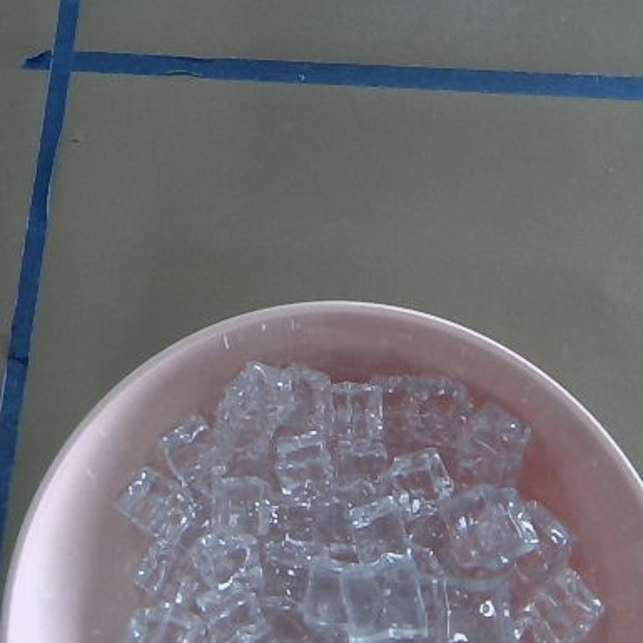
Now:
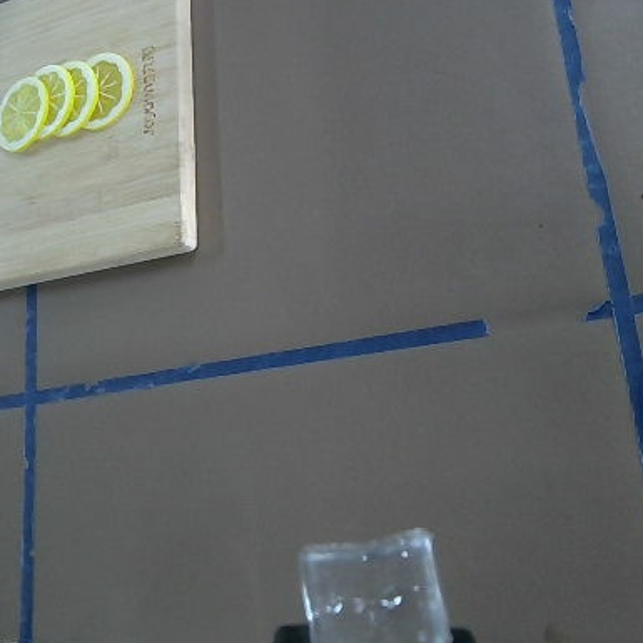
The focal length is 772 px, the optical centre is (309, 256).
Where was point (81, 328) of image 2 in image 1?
out of view
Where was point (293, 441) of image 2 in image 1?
out of view
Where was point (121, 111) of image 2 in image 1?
out of view
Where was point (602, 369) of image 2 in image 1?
[19, 123]
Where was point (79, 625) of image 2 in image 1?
out of view
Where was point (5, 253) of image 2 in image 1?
out of view
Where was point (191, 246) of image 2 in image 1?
out of view
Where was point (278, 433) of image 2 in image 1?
out of view
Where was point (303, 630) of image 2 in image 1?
out of view
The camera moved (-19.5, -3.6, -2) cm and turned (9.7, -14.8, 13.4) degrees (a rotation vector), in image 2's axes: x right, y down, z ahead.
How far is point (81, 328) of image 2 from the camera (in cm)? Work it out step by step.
In image 1: out of view, so can't triangulate
Estimated depth ≈ 54.5 cm
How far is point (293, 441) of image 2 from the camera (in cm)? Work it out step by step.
In image 1: out of view, so can't triangulate
Estimated depth ≈ 46.3 cm
